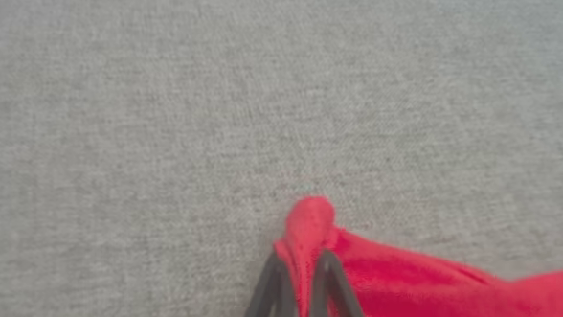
How far is it from the surface at (x=214, y=51) over to the surface at (x=559, y=28) (m)? Format: JSON -> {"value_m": 0.129}
How far is it from the surface at (x=383, y=65) over to the surface at (x=191, y=111) (m)? Format: JSON -> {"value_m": 0.060}
How far is it from the surface at (x=286, y=65) over to the surface at (x=459, y=35) (m)? Format: JSON -> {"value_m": 0.065}
How far does the surface at (x=306, y=27) lie from the point of view of this shot (m)? Format: JSON -> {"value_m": 0.150}
From the camera's point of view, is the surface at (x=191, y=111) more than 0.3 metres away? Format: JSON -> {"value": false}
Give me the range from the camera to the surface at (x=214, y=51). Give it in m. Format: JSON -> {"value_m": 0.137}
Depth ordering question: the surface at (x=286, y=65) in front of the surface at (x=559, y=28) relative to the camera? Format: JSON -> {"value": true}
